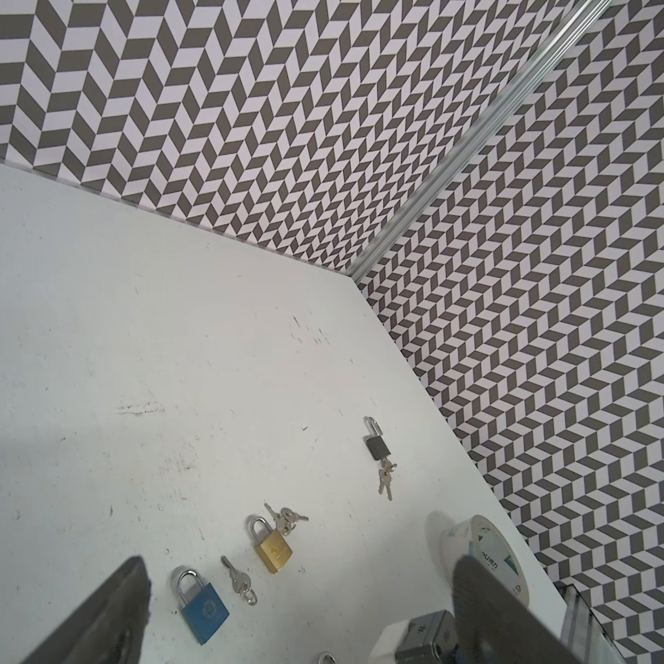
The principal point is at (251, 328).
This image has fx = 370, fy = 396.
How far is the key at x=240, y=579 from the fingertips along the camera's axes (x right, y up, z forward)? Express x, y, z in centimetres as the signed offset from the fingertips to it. (-4.2, -10.1, 18.7)
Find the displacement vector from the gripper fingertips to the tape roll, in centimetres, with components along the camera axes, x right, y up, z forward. (21.2, -14.3, 35.4)
